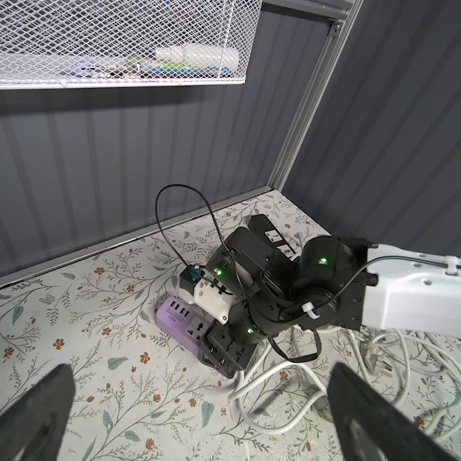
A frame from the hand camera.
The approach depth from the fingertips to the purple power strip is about 27.5cm.
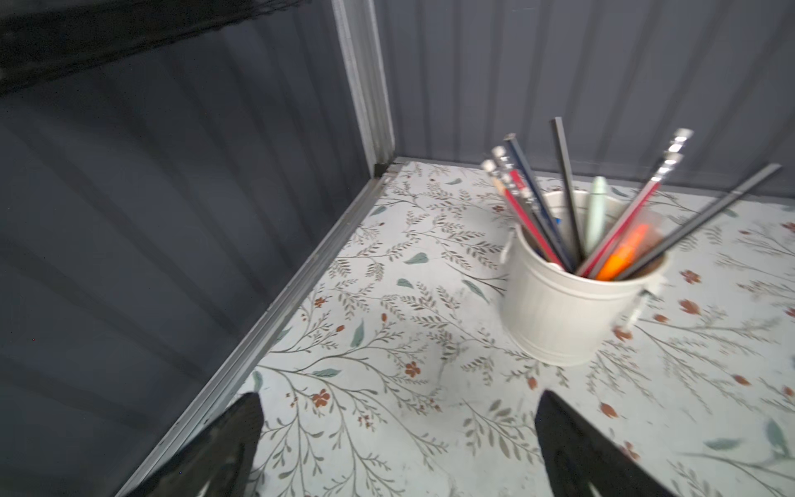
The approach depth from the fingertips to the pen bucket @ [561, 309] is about 10.0cm.
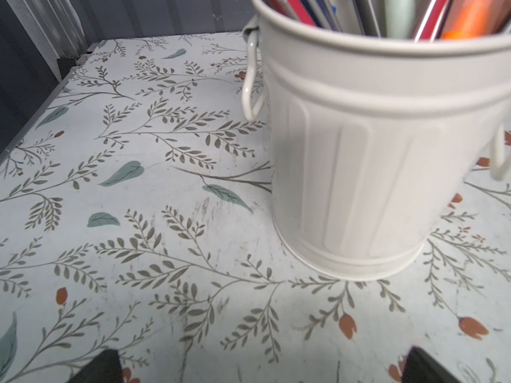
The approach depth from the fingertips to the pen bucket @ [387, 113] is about 1.7cm.
